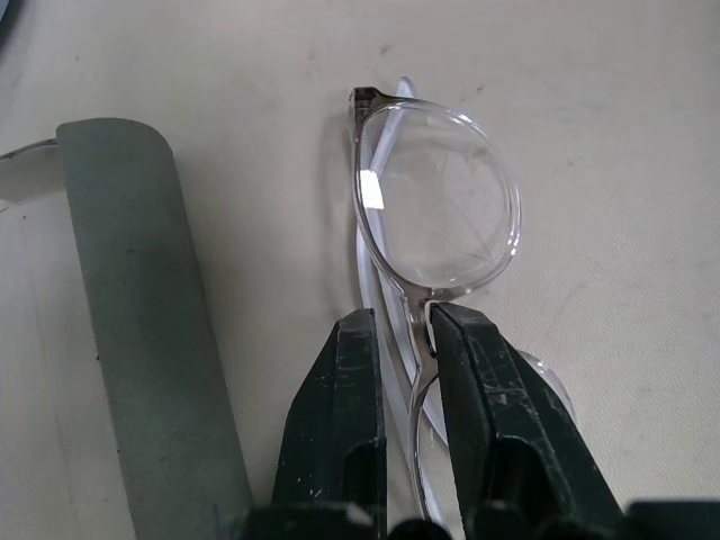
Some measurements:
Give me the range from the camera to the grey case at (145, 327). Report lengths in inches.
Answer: About 4.0 in.
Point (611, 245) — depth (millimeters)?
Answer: I'd say 122 mm.
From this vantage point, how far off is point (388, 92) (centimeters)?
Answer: Its depth is about 13.6 cm.
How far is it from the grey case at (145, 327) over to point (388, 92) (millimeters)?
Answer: About 95 mm apart.
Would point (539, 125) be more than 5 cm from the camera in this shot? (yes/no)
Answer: Yes.
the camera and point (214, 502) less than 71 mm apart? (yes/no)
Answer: No.
